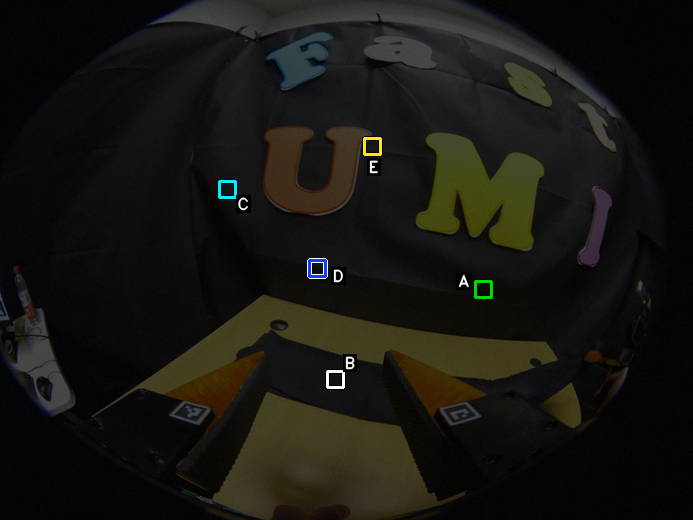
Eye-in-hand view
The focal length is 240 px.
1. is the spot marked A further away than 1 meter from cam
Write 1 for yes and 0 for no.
0
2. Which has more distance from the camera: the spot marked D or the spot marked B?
The spot marked D.
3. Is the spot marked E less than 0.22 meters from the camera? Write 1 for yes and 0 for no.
0
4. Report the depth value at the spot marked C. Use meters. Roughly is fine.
0.62 meters.
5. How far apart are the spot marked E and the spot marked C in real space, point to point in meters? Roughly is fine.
0.45 meters.
